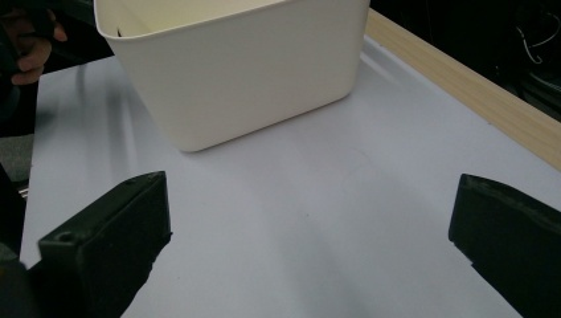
How far into the scene is the wooden strip at pixel (x=463, y=85), counting from the camera? Reply in plain English.
Answer:
Looks like 40.1 cm.
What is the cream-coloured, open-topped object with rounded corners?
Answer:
It is a plastic bin.
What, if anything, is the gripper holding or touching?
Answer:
The gripper is not holding anything, as the space between its jaws is empty.
Camera-wise, the bin at pixel (x=232, y=65) or point (x=208, y=141), which is closer? Reply in plain English.
Answer:
It looks like the bin at pixel (x=232, y=65) is nearer.
What is the distance between the wooden strip at pixel (x=463, y=85) and the bin at pixel (x=232, y=65), measured point to point? Reply in plain English.
Answer:
Around 33.3 cm.
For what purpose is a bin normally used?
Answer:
Holding or storing items
